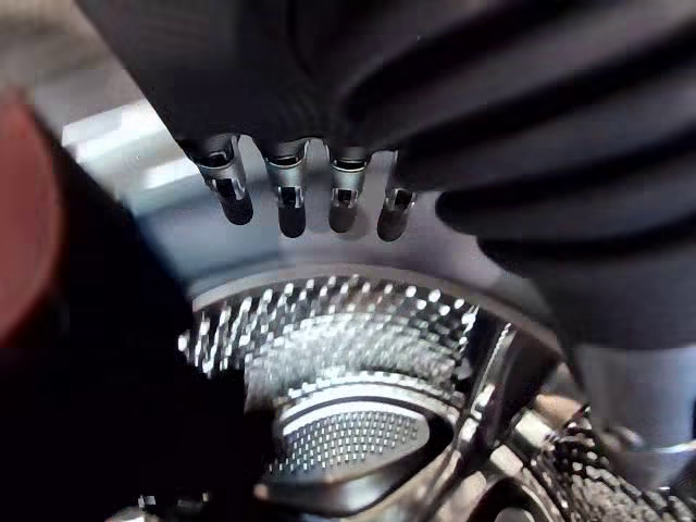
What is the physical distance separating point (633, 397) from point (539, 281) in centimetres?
4.1

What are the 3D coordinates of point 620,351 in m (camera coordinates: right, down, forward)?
(0.059, 0.018, 0.074)

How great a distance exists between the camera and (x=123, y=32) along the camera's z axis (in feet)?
0.201

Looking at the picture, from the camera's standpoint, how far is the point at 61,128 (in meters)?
0.129

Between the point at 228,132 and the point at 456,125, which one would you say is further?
the point at 228,132

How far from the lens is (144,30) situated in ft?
0.201

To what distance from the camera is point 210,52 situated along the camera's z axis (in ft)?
0.226

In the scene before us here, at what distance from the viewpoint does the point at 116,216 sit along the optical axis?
0.151 m

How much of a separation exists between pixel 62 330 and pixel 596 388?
0.203 m

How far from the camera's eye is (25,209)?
13.3 centimetres

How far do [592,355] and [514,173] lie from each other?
51 mm

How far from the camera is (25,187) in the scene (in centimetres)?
13.1

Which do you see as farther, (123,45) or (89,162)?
(89,162)

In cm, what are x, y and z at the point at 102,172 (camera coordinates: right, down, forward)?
(-10.7, -4.3, 14.0)

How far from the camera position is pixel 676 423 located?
0.086 m

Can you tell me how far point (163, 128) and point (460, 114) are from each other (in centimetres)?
13.3

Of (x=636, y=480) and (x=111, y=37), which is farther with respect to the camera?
(x=636, y=480)

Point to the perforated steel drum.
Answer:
(348, 360)
